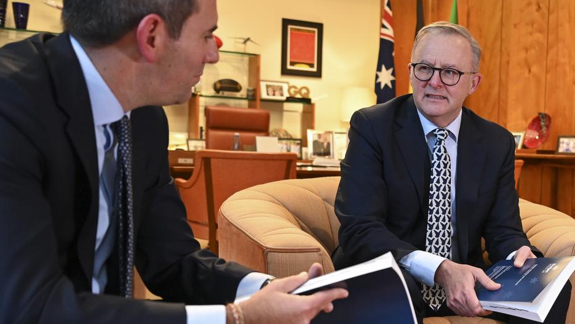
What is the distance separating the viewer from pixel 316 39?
789 centimetres

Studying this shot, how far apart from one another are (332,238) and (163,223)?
1.14m

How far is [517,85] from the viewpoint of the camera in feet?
20.9

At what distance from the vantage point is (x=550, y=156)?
5.59m

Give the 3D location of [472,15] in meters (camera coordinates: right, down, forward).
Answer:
(1.99, -1.58, 6.83)

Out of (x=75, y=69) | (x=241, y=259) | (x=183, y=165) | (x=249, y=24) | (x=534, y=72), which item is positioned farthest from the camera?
(x=249, y=24)

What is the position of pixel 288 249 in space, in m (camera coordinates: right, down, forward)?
(0.00, 0.25, 1.77)

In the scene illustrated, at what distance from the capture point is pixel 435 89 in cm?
206

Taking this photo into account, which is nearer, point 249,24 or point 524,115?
point 524,115

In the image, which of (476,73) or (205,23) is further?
(476,73)

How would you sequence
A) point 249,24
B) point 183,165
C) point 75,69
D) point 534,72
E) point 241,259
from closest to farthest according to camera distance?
point 75,69 < point 241,259 < point 183,165 < point 534,72 < point 249,24

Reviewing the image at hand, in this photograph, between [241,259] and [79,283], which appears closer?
[79,283]

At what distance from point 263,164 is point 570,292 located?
2.11m

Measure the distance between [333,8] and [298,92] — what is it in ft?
3.94

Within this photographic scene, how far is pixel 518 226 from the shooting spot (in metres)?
2.12

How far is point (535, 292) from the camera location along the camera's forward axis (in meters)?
1.43

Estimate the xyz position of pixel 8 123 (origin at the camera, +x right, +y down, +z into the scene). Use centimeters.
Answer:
(-42, -6, 95)

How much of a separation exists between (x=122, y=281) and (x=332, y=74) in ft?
23.0

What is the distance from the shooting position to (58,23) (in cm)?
650

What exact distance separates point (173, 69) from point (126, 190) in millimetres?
246

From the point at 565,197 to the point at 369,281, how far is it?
217 inches

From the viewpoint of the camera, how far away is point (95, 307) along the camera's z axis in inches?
37.0

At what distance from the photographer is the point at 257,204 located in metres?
2.23
